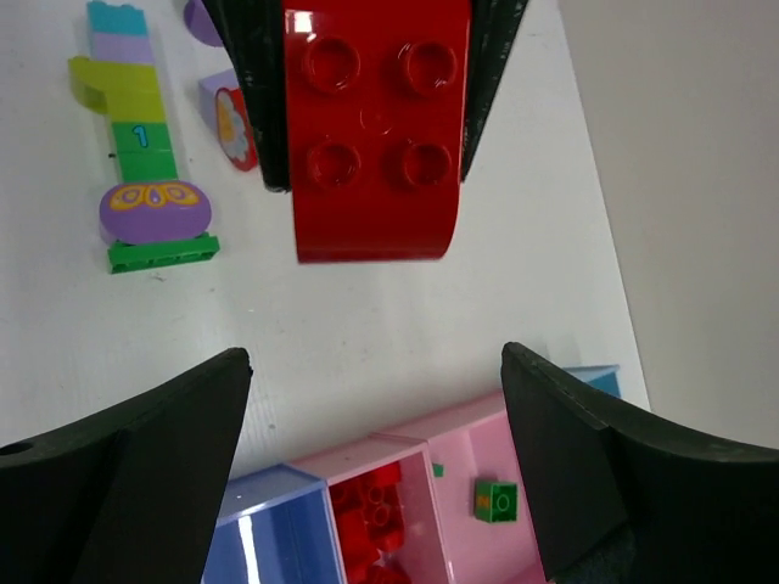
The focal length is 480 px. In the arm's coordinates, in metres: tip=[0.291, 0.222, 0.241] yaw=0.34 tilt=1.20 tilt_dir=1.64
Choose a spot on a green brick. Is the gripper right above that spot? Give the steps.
Green brick: pixel (496, 504)
Where the gripper would land: (207, 389)
Offset right in the picture ≈ 0.233 m
Offset up in the picture ≈ -0.092 m
Picture right, in the arm's axes = (cos(yaw), sin(yaw)) = (cos(0.34), sin(0.34)) = (0.943, 0.333)
Picture up, in the arm's axes = (-sin(yaw), cos(yaw)) = (-0.333, 0.943)
Move = offset right × picture right + offset up × picture up = 0.233 × (0.943, 0.333) + (-0.092) × (-0.333, 0.943) = (0.250, -0.009) m
Target = tip + move = (0.291, 0.222) + (0.250, -0.009) = (0.541, 0.213) m
Length of the move = √(0.250² + (-0.009)²) = 0.250 m
Lined up (within 0.02 m)? 0.250 ≥ 0.02, so no
